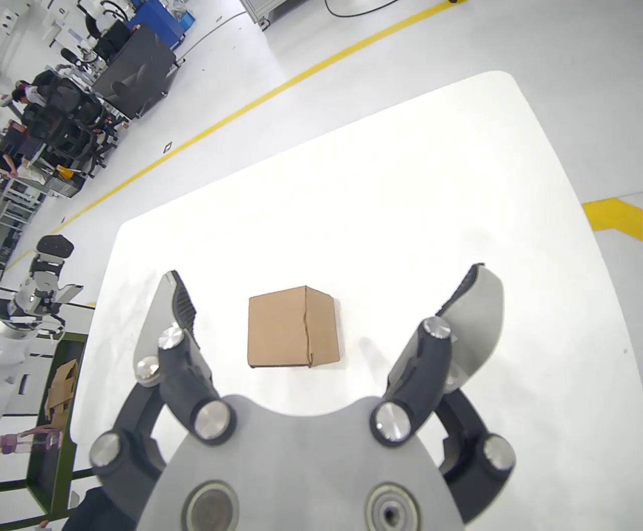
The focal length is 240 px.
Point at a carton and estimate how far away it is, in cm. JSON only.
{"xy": [291, 332], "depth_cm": 26.0}
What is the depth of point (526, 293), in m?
0.233
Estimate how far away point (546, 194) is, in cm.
25.0
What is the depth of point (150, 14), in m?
2.501
